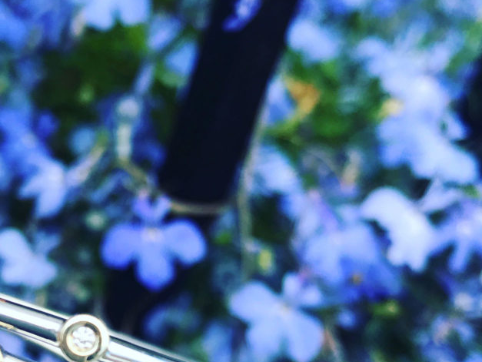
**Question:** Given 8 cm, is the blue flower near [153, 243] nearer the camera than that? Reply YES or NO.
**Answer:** NO

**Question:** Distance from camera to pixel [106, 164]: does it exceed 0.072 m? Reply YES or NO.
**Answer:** YES

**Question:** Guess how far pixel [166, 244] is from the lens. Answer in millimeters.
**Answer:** approx. 134 mm

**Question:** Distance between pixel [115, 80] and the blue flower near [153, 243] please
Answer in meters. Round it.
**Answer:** approx. 0.04 m

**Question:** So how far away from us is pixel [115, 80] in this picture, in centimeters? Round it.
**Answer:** approx. 16 cm

